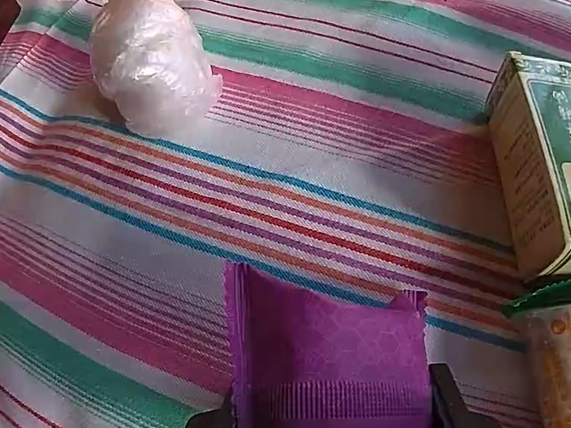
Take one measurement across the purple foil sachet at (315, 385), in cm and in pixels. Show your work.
Real size ≈ 4.5 cm
Endpoints: (232, 389), (429, 381)
Apparent size = √((429 - 232)² + (389 - 381)²) = 197 px
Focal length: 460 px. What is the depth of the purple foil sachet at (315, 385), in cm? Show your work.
Distance from the camera = focal length · real size / apparent size = 460 · 4.5 / 197 = 10.5 cm
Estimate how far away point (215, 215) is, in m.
0.143
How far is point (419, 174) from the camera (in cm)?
15.1
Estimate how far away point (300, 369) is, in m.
0.098
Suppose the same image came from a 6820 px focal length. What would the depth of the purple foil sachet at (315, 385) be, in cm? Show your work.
Distance from the camera = focal length · real size / apparent size = 6820 · 4.5 / 197 = 155.8 cm
